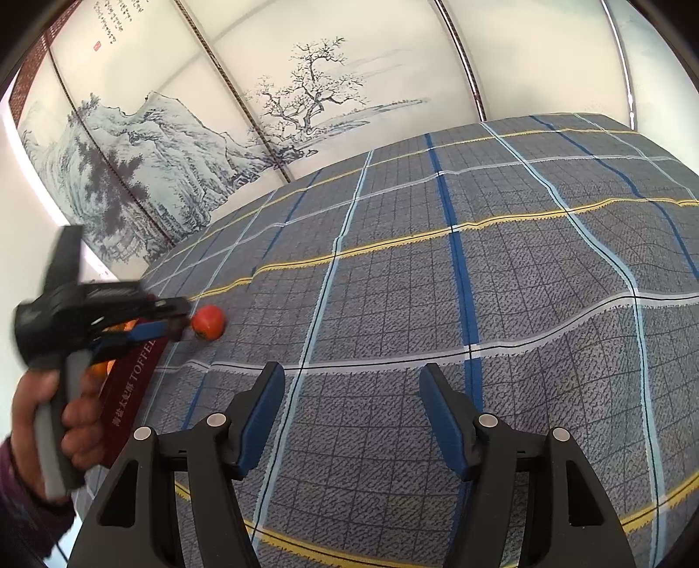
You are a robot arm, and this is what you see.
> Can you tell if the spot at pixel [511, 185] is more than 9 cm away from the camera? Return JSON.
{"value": true}
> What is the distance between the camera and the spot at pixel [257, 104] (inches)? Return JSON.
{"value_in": 18.9}
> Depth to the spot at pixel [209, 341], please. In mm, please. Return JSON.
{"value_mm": 237}
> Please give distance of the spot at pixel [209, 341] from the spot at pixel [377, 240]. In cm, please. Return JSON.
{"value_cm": 18.8}
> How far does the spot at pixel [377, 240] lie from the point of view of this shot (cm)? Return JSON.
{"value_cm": 22.9}
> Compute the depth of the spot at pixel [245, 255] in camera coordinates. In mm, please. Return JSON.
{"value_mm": 336}
